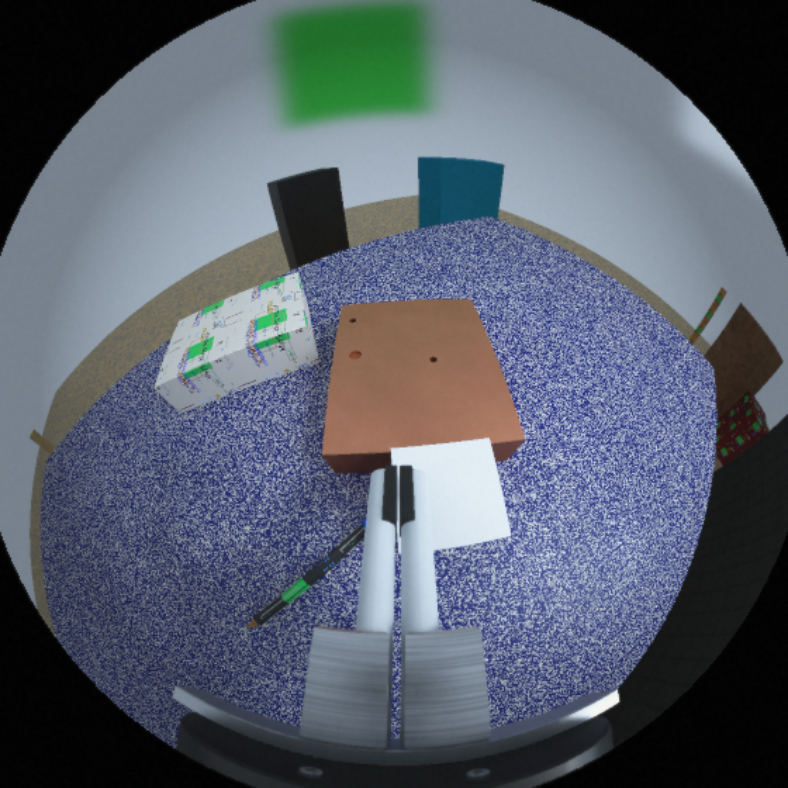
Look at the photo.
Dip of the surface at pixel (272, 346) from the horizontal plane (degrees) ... 89 degrees
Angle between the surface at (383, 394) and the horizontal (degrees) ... 0 degrees
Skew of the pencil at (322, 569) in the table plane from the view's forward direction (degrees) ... 47 degrees
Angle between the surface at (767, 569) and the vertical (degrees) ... 0 degrees
